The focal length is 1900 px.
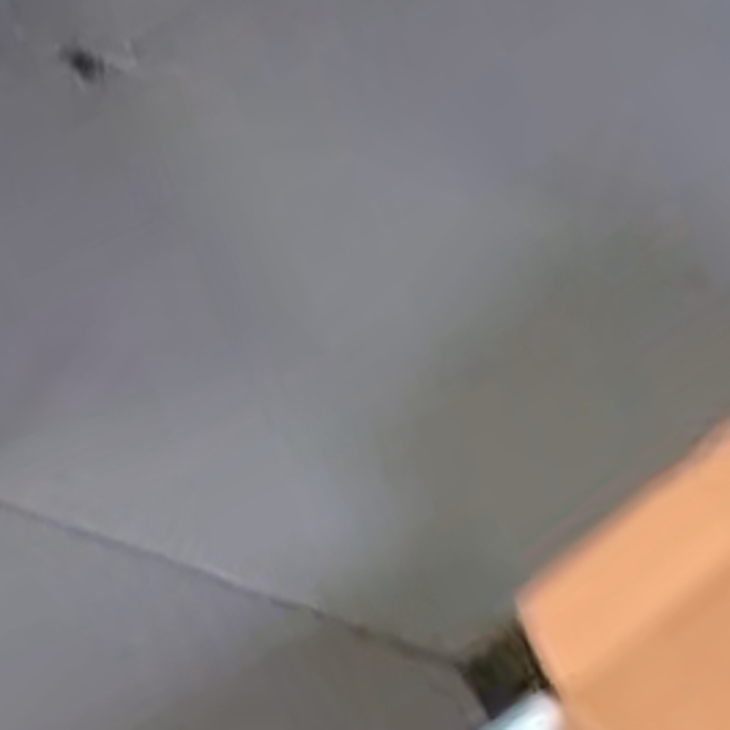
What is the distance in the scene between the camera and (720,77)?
1541 millimetres

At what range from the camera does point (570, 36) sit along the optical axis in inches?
59.13

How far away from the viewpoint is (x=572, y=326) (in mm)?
1584

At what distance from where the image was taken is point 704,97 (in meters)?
1.545

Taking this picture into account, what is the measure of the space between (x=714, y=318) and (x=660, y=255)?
6.9 cm

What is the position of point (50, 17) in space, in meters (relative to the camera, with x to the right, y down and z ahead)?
(-0.215, -0.238, 1.296)

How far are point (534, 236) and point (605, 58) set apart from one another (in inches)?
5.86

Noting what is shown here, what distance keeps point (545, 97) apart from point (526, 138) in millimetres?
35

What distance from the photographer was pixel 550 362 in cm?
160.2

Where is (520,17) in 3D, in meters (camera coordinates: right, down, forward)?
(0.118, -0.266, 1.484)

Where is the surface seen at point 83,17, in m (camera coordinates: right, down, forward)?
(-0.194, -0.240, 1.307)

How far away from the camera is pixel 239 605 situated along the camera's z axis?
1.027 metres

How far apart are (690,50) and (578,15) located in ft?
0.339

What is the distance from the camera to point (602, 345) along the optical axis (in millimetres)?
1598

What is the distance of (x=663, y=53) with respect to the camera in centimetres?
153.1

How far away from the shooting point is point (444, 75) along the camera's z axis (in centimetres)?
148.1
